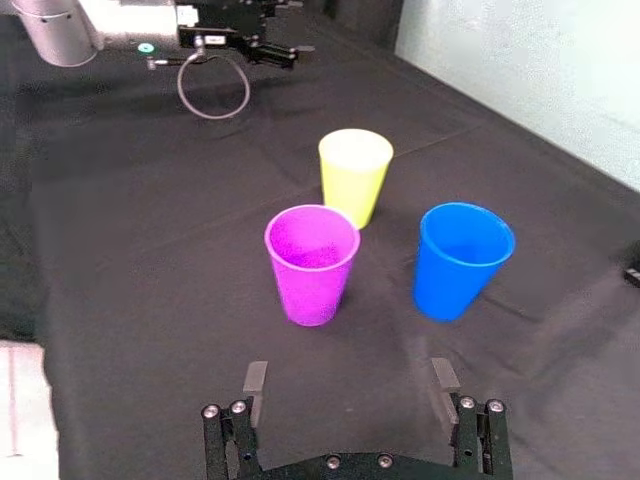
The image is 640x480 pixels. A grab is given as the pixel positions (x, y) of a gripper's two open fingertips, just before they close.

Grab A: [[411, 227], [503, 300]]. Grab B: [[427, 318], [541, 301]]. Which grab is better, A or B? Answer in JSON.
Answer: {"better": "A", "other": "slips"}

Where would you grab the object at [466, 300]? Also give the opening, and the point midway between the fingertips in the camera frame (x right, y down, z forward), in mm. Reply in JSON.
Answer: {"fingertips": [[402, 238], [511, 282]], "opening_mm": 86, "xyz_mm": [99, 10, 298]}

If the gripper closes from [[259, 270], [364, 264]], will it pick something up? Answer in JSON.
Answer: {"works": true}

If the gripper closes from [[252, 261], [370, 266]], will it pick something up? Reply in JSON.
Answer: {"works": true}

